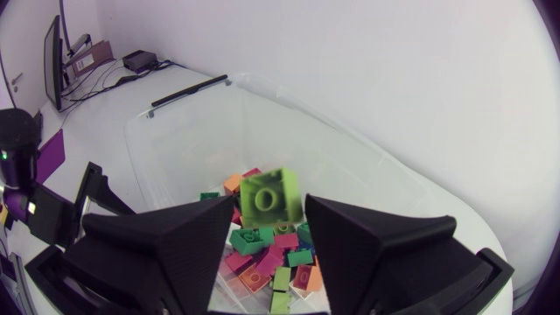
**How far is the container @ (175, 131) from where the picture was taken (cm)?**
around 24 cm

**Need to know if pixel (331, 121) is further from the camera than pixel (367, 32).**
no

**Please report the distance between the lens and pixel (335, 45). Answer in cm.**
around 36 cm

**Is the distance from the camera to pixel (397, 38) greater than the distance to pixel (379, 108)?**
no

**From where this photo was taken, how far away is pixel (343, 274) (cm)?**
around 7 cm

**The container @ (175, 131) from pixel (335, 45), distance (cm)?**
around 35 cm

**I need to know if pixel (119, 52) is closer than 200 cm to the camera.**
yes

**Could you tell me how far apart pixel (119, 52) and pixel (379, 108) really are (cm)?**
around 183 cm

